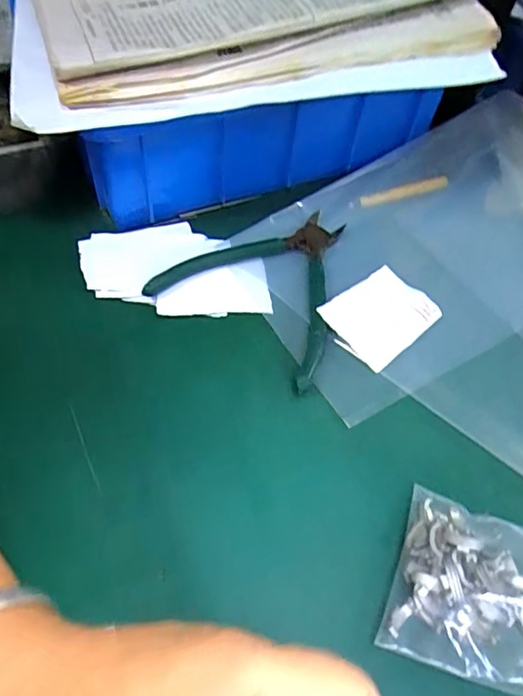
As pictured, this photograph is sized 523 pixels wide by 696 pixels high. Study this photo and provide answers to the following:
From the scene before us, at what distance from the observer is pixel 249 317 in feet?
1.101

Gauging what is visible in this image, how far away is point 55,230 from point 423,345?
0.275 meters

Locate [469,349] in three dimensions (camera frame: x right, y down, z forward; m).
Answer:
(0.133, 0.001, 0.333)

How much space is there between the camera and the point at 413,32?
33.2cm

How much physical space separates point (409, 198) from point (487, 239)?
6.8cm

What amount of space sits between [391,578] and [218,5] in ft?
1.189

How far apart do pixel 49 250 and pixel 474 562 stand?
350 millimetres

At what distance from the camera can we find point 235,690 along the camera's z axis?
0.422ft

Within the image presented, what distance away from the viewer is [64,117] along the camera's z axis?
29.4 cm

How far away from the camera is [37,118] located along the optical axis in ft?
0.957

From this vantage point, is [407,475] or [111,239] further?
[111,239]

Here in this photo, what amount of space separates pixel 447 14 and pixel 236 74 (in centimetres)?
14.6

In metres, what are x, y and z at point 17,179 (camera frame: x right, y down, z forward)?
(-0.166, -0.114, 0.354)

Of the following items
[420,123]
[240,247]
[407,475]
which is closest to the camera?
[407,475]

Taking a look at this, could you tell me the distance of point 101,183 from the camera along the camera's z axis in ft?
1.146

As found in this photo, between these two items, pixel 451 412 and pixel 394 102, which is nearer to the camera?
pixel 451 412

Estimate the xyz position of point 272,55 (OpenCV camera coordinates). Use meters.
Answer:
(0.007, -0.180, 0.320)

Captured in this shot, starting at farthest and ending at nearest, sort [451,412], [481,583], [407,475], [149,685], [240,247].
[240,247], [451,412], [407,475], [481,583], [149,685]

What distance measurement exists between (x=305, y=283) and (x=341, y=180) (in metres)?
0.112

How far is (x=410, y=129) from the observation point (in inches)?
16.24

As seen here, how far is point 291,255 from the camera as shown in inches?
14.27

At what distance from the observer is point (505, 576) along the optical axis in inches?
9.52

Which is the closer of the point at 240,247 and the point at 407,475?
the point at 407,475
